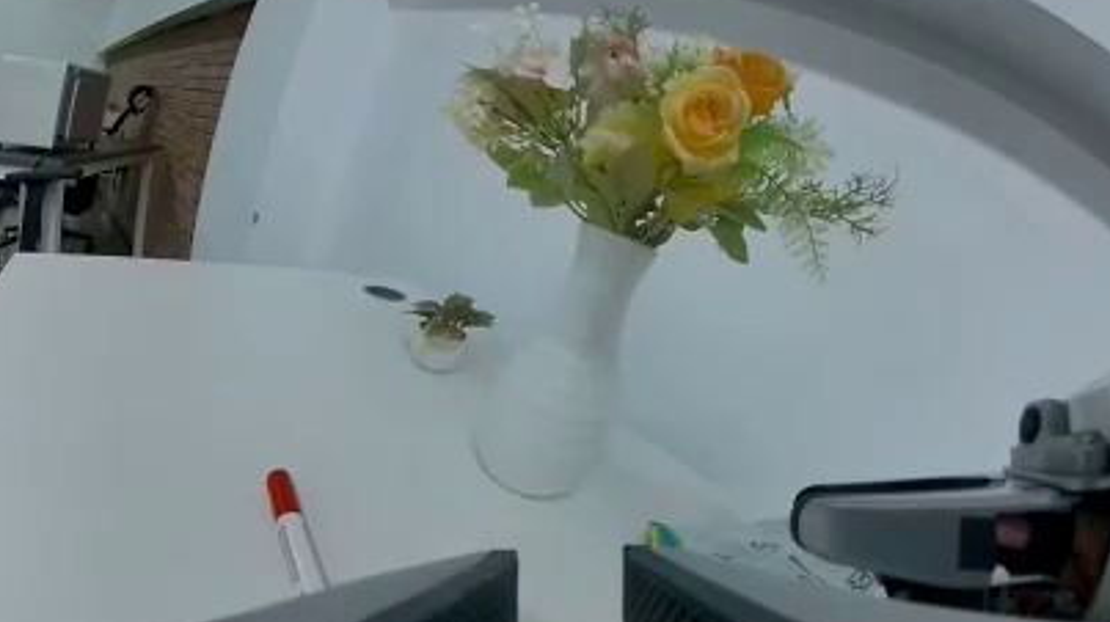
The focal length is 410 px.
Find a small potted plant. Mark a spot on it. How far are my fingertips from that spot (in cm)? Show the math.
Where the fingertips would meet: at (595, 545), depth ~ 11.0 cm
Small potted plant: at (439, 337), depth ~ 42.2 cm
Forward = object depth - fingertip depth = 42.2 - 11.0 = 31.2 cm
Right of the fingertips ~ -14.1 cm
Down from the fingertips ~ -7.2 cm
Total distance = sqrt(forward**2 + right**2 + down**2) = sqrt(31.2**2 + (-14.1)**2 + (-7.2)**2) = 35.0 cm
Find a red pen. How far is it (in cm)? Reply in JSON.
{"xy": [285, 510], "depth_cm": 19.2}
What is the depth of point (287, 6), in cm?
73.1
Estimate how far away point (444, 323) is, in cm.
42.6
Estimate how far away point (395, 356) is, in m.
0.445
